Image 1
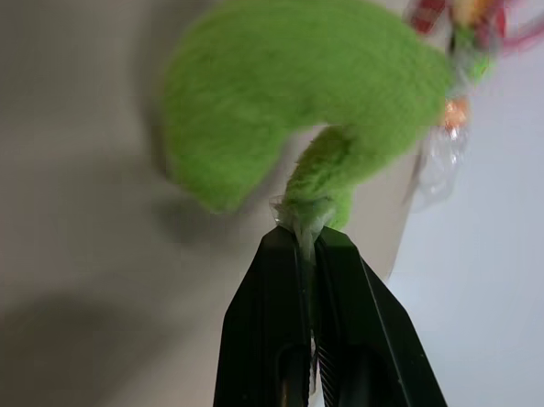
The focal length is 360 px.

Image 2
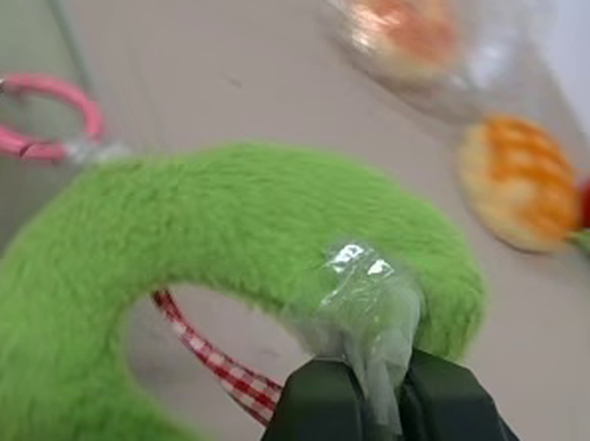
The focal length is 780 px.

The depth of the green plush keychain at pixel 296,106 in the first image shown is 6.9 cm.
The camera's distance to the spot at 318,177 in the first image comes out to 7.7 cm.
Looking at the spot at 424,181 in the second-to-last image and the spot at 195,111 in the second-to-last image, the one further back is the spot at 424,181 in the second-to-last image.
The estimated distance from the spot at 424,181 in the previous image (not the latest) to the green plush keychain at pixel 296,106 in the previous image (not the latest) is 44.7 cm.
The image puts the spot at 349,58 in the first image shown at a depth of 6.4 cm.
